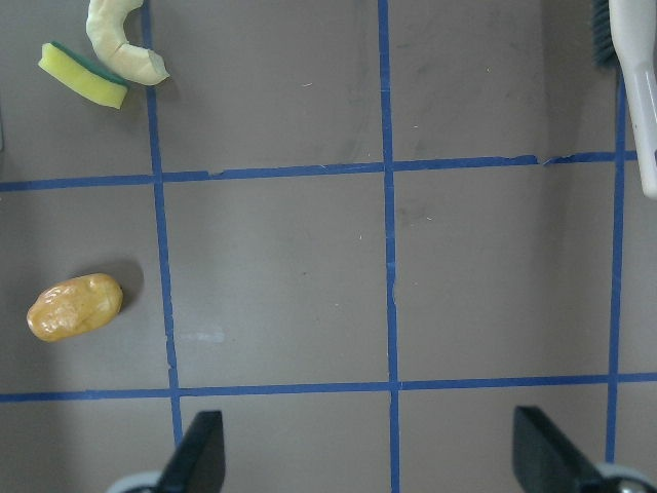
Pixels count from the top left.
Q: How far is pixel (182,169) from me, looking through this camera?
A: 503 millimetres
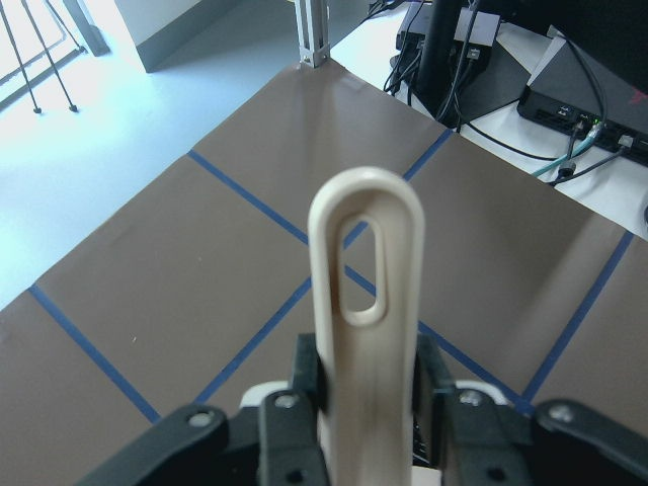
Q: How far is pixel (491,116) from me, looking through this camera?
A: 699 millimetres
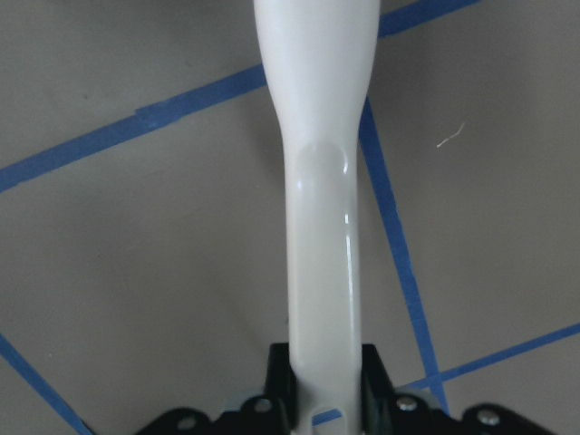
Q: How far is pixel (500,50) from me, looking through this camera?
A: 207 millimetres
